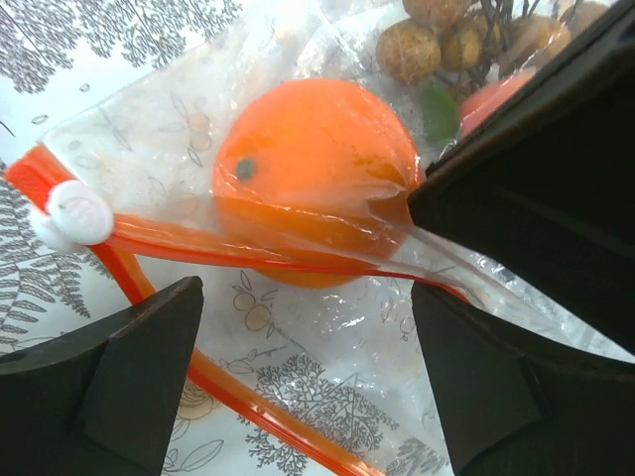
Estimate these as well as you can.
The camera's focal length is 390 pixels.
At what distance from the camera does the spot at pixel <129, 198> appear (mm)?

It's roughly 163mm from the lens.

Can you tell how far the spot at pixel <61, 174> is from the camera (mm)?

Somewhere near 90mm.

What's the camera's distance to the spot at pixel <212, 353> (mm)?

Roughly 175mm from the viewpoint.

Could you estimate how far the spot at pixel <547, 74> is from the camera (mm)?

Its depth is about 78mm.

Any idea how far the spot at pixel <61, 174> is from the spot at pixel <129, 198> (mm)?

Just about 75mm.

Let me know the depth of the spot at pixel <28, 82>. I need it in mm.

Approximately 151mm.

